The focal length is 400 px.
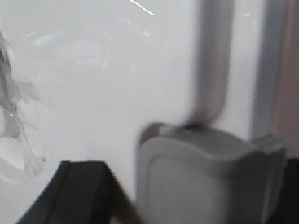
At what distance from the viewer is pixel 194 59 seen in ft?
0.300

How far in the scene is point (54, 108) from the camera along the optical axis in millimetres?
128

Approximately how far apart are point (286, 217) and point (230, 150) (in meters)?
0.018

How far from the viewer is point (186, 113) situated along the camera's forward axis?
96 mm

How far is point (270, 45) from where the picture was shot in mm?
90

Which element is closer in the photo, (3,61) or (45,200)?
(45,200)

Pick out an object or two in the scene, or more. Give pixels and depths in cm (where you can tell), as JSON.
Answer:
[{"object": "bin", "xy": [79, 18]}, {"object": "grey latch", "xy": [201, 205], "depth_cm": 8.9}]

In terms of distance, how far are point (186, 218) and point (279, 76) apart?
4.0 cm

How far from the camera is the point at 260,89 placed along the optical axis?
9.3 cm

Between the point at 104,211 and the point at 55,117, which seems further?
the point at 55,117

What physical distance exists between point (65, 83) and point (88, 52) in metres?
0.014

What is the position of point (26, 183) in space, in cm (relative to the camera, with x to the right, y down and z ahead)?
(-5.9, 3.4, 20.5)

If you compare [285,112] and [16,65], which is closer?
[285,112]

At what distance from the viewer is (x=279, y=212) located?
8.9 centimetres

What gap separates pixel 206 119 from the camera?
0.316 ft

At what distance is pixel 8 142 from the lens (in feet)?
0.628

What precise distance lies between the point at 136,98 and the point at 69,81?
0.060ft

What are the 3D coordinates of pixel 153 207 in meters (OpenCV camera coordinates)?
(0.001, 0.024, 0.103)
